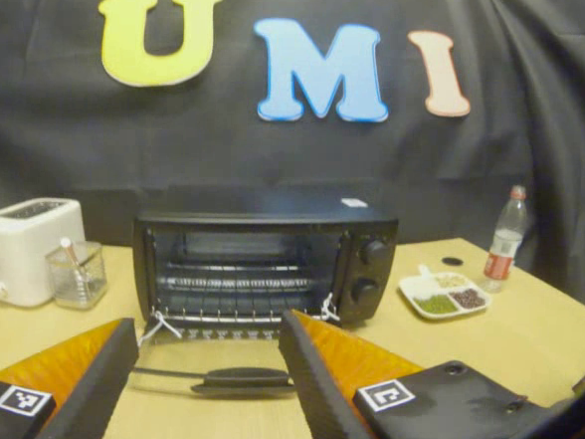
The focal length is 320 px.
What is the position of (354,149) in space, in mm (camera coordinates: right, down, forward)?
(174, -203, 832)

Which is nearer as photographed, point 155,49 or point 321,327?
point 321,327

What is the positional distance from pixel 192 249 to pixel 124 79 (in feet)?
1.702

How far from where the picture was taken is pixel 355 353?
0.380 ft

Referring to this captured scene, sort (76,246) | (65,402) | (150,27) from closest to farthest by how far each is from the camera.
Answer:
(65,402) → (76,246) → (150,27)

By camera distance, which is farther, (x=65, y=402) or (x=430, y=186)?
(x=430, y=186)

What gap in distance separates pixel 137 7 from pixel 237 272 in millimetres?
818

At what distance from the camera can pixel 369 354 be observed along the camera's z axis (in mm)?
114

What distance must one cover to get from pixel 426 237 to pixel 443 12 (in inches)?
34.78

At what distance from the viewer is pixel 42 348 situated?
1.061 feet

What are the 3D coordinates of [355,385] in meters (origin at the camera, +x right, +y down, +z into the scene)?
(0.025, 0.062, 0.091)

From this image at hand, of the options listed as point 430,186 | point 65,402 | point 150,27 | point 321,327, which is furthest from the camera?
point 430,186

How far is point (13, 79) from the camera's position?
539 millimetres

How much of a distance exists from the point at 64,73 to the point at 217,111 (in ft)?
1.462

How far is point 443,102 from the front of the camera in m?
0.864

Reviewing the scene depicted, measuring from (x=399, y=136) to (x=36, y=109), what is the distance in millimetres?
1015

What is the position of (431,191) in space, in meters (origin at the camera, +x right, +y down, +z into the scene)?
(0.425, -0.077, 0.899)

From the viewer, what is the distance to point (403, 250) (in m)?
0.843

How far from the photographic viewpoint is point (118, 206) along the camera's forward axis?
0.733 m

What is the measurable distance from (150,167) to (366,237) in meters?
0.565

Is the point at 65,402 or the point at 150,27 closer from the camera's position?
the point at 65,402

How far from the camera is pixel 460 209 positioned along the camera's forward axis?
92.9 cm

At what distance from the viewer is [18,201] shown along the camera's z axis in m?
0.639
